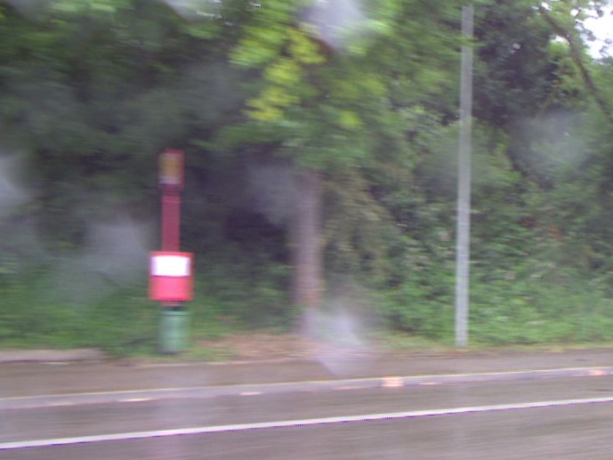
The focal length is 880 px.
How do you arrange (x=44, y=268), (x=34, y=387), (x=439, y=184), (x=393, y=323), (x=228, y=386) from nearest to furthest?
(x=34, y=387), (x=228, y=386), (x=44, y=268), (x=393, y=323), (x=439, y=184)

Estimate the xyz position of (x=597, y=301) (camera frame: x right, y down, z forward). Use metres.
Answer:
(6.89, 1.62, 20.39)

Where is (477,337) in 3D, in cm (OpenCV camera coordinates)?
(345, 209, 1745)

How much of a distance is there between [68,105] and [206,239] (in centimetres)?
393

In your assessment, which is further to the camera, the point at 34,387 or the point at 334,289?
the point at 334,289

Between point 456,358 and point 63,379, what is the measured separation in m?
6.64

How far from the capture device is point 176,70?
62.2 feet

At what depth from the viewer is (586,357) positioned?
15259 millimetres

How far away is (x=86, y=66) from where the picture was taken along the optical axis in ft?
70.9

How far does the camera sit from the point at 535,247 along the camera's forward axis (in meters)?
23.6

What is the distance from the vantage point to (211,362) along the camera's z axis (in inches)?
537

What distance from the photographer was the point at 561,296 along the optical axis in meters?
20.2

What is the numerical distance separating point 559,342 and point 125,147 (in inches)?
376

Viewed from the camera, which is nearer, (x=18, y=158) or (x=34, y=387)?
(x=34, y=387)

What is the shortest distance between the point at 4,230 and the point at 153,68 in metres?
4.46

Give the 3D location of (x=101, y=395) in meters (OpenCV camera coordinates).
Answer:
(-2.51, 1.96, 10.80)

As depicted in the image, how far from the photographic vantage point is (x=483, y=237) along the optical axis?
2285 centimetres

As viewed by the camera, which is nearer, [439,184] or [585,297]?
[585,297]

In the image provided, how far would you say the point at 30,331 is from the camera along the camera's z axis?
14.6 metres

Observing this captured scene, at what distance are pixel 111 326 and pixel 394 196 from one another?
8941mm

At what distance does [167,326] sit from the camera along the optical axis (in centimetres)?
1389

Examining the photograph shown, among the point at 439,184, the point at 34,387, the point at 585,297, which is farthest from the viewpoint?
the point at 439,184

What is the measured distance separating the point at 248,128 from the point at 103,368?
4688 mm
